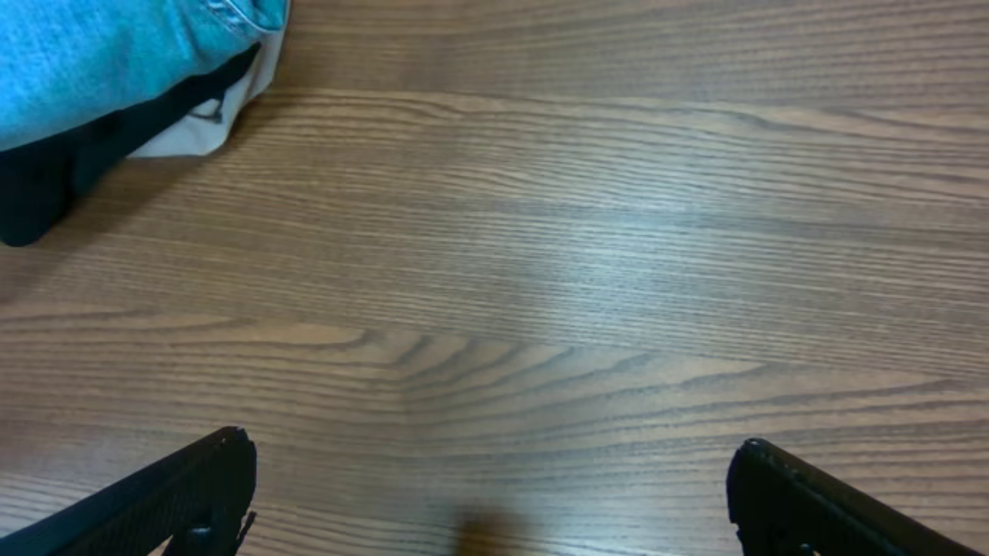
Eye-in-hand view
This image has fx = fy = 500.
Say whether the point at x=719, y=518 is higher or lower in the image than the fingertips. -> The point at x=719, y=518 is lower in the image.
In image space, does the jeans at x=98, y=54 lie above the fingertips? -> Yes.
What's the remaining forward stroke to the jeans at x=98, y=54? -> That'd be 17.2 centimetres.
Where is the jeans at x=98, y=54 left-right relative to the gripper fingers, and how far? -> It comes to 17.8 centimetres to the left.
